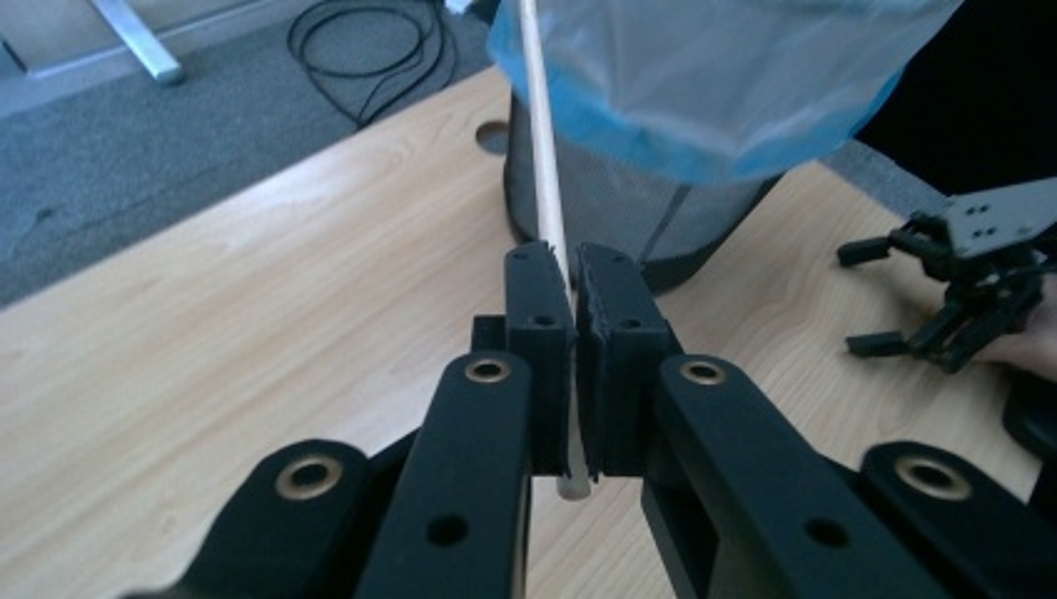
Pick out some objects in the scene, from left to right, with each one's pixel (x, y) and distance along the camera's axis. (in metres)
1. black cable: [435, 48]; 1.599 m
2. trash bin: [671, 228]; 0.368 m
3. blue plastic bag: [686, 91]; 0.237 m

